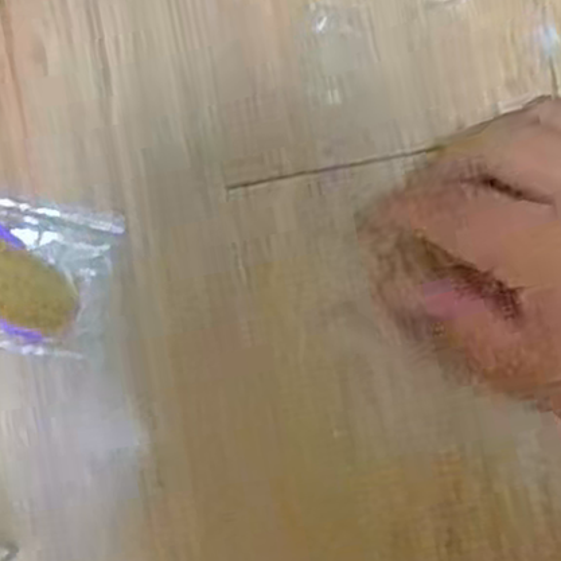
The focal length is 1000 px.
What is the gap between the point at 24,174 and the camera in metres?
0.404

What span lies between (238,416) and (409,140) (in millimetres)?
128

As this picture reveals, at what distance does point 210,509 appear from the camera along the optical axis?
411 millimetres

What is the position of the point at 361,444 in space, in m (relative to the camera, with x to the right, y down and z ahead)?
(0.033, 0.067, 0.412)

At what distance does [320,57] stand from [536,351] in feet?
0.472

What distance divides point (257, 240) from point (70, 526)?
0.465 ft

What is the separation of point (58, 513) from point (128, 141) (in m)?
0.156

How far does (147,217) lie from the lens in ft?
1.340

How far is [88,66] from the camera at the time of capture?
16.14 inches

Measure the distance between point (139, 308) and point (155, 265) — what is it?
19 mm

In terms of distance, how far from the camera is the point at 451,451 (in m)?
0.411

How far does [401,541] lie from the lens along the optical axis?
16.13 inches

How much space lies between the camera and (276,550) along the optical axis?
41.2cm

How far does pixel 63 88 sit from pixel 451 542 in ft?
0.797

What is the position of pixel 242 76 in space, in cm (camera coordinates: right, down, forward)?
(-1.6, -8.0, 41.1)

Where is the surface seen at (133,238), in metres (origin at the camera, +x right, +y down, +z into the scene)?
(-0.060, -0.017, 0.406)

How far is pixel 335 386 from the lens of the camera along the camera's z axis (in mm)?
413

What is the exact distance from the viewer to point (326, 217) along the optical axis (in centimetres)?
41.2
